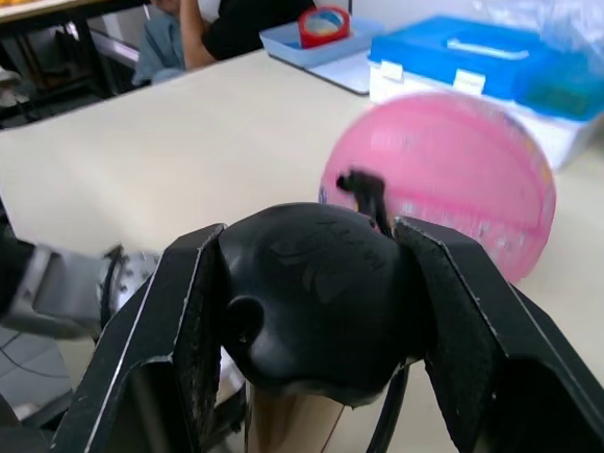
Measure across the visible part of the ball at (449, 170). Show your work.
Physical size ≈ 15.4 cm
Opposite edges: (350, 128), (553, 214)
Size in pixels = sqrt((553 - 350)^2 + (214 - 128)^2) = 220 px
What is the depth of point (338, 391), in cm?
6.8
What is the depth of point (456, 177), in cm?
25.7
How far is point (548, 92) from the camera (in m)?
0.47
